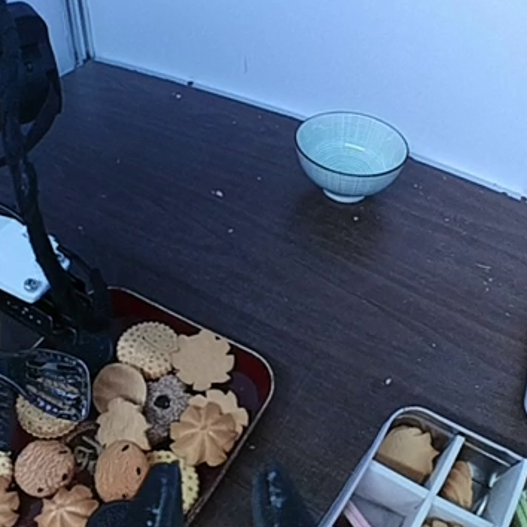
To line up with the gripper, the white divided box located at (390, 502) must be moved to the left in this image.
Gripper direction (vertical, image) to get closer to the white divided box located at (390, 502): down.
